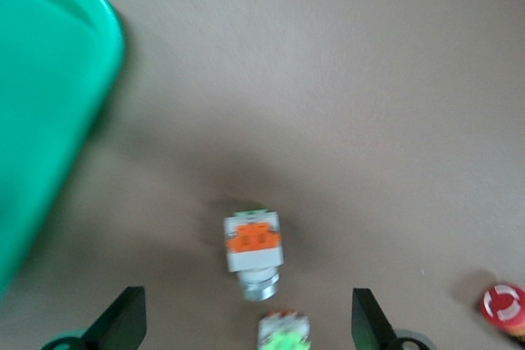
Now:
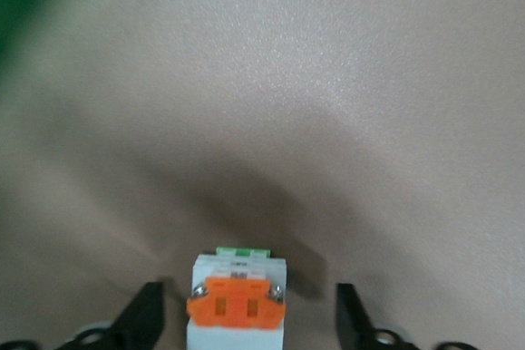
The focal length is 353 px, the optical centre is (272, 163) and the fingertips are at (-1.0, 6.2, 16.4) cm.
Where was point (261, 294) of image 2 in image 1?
[265, 230]
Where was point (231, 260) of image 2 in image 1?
[245, 217]
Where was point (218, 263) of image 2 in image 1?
[238, 219]
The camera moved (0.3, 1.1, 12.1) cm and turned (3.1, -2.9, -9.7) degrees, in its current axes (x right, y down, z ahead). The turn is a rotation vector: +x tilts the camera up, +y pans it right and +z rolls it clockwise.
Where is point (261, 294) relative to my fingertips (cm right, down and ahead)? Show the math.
In image 1: (265, 230)
Lens distortion: small
Corrected for the turn = (265, 230) rotated by (-3.1, 2.9, 9.7) degrees = (270, 249)
Shift in y = 249 - 294 = -45 px
Pixels from centre = 249 - 163 = 86 px
Depth = (focal length × move down - pixels from centre × move ahead) / shift = (353 × 1.1 - 86 × 12.1) / (-45) = (388.3 - 1040.6) / (-45) = -652.3 / (-45) = 14.5 cm
Right of the camera = (x - centre x) × depth / focal length = (261 - 272) × 14.5 / 353 = -0.5 cm
Down from the camera = (y - centre y) × depth / focal length = (294 - 163) × 14.5 / 353 = 5.4 cm
Offset = (right, down, depth) - fingertips = (-0.5, 5.4, 14.5) - (-1.0, 6.2, 16.4) = (0.5, -0.8, -1.9) cm
If I closed now, would that point be between the fingertips? yes
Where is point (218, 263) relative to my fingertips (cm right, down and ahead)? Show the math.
In image 1: (238, 219)
Lens distortion: small
Corrected for the turn = (238, 219) rotated by (-3.1, 2.9, 9.7) degrees = (245, 233)
Shift in y = 233 - 263 = -30 px
Pixels from centre = 233 - 163 = 70 px
Depth = (focal length × move down - pixels from centre × move ahead) / shift = (353 × 1.1 - 70 × 12.1) / (-30) = (388.3 - 847) / (-30) = -458.7 / (-30) = 15.3 cm
Right of the camera = (x - centre x) × depth / focal length = (218 - 272) × 15.3 / 353 = -2.3 cm
Down from the camera = (y - centre y) × depth / focal length = (263 - 163) × 15.3 / 353 = 4.3 cm
Offset = (right, down, depth) - fingertips = (-2.3, 4.3, 15.3) - (-1.0, 6.2, 16.4) = (-1.3, -1.9, -1.1) cm
If I closed now, would that point be between the fingertips? no
